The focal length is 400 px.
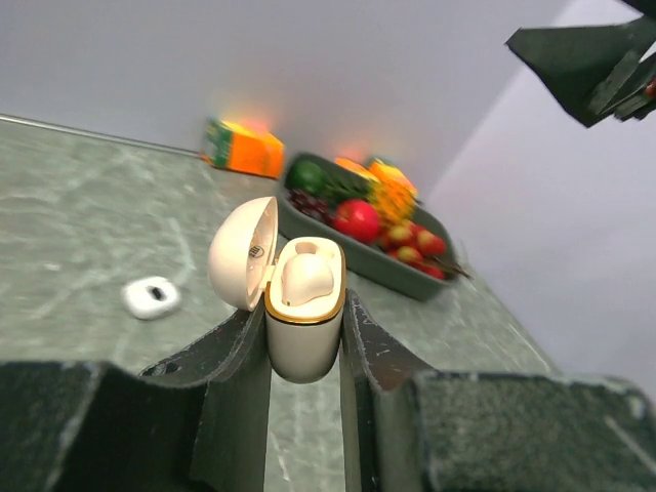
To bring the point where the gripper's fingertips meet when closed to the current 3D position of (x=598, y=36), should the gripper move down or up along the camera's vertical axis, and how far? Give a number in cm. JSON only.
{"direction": "up", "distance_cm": 16.1}

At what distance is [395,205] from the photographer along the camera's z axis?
74.1 centimetres

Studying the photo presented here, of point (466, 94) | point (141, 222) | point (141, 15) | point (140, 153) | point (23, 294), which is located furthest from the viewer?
point (466, 94)

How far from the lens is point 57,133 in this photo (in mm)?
580

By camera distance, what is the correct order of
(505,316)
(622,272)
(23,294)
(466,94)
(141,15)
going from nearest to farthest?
(23,294), (141,15), (622,272), (505,316), (466,94)

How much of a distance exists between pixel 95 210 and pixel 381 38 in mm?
567

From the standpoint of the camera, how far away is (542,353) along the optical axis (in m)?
0.75

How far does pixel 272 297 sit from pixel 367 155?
0.85 meters

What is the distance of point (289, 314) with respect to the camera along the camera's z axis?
10.7 centimetres

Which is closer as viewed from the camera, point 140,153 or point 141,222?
point 141,222

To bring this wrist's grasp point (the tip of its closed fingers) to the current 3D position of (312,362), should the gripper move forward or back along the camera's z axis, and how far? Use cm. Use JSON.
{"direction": "back", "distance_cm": 3.5}

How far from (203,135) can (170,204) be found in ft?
0.68

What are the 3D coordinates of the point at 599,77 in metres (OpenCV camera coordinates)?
(0.181, -0.114, 0.263)

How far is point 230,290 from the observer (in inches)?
4.21

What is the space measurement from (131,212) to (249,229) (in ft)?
1.58

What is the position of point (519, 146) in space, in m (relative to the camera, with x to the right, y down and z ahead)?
(0.422, -0.225, 0.874)

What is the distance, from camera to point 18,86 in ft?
1.84

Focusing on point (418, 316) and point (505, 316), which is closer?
point (418, 316)

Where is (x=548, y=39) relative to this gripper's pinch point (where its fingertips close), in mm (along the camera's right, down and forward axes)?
(158, -161, 123)

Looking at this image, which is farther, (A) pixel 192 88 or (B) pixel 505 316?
(B) pixel 505 316

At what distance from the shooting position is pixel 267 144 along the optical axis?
2.371 ft

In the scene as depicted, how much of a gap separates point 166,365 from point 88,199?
0.52m

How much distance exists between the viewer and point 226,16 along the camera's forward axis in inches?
23.99

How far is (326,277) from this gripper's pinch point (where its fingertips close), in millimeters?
39

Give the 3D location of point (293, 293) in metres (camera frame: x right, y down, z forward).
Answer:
(-0.009, 0.012, 0.109)

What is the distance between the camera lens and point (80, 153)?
0.57 metres

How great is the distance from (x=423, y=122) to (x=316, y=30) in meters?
0.34
